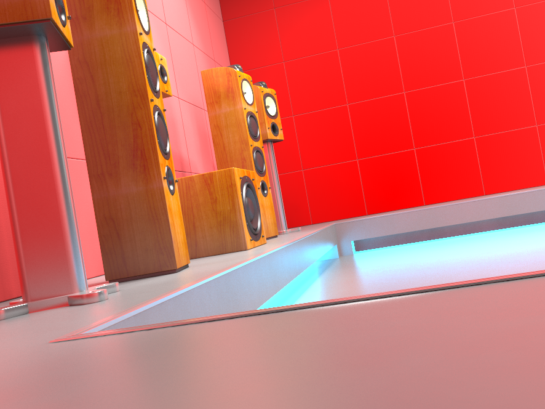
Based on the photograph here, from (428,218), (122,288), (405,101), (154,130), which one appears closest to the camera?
(122,288)

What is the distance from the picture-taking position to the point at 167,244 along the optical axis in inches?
66.9

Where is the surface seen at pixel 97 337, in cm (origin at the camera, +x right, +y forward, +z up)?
(-23, 73, -18)

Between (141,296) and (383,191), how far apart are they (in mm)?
3846

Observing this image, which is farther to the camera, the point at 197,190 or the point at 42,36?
the point at 197,190

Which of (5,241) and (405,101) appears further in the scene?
(405,101)

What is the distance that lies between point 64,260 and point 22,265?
9 centimetres

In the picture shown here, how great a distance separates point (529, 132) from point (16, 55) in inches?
167

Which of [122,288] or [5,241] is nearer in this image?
[122,288]

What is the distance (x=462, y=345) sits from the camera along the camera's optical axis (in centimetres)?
40

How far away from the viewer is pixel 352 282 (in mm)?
2606

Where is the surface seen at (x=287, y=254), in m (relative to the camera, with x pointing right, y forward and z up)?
(0.06, 2.24, -0.21)

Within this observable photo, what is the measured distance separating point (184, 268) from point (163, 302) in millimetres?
780

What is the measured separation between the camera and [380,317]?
1.78 ft

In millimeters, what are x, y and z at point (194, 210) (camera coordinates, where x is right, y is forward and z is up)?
(-341, 2379, -28)

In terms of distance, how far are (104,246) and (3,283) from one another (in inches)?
14.3

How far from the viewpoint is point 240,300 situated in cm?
153

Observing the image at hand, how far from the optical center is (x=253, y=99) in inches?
129

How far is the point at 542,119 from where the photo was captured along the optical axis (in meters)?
4.49

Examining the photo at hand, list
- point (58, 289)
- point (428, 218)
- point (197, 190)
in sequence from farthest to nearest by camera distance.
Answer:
point (428, 218) > point (197, 190) > point (58, 289)

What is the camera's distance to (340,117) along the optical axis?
15.9 ft

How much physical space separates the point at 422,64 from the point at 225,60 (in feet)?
5.70

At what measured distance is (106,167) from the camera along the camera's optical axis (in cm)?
171
